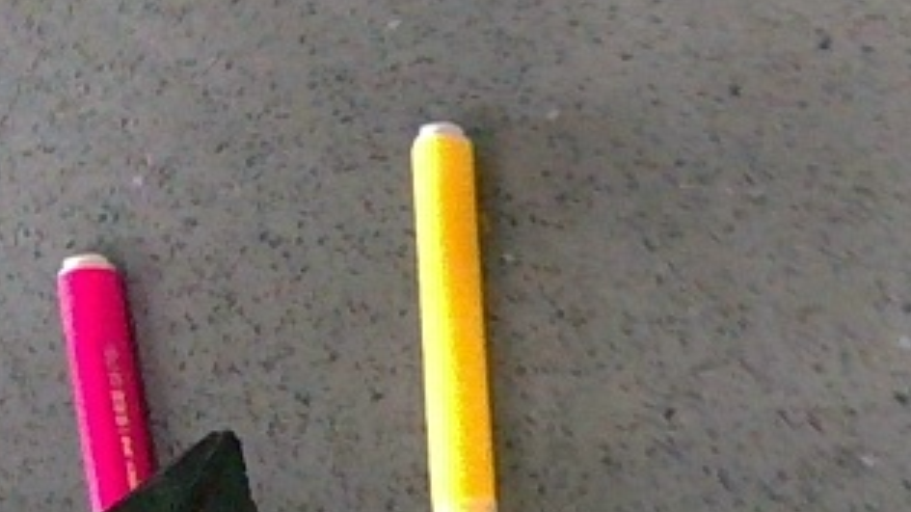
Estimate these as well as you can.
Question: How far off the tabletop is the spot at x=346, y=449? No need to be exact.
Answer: 0 mm

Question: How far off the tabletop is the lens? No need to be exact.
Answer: 275 mm

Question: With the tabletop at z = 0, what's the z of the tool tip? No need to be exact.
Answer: 174 mm

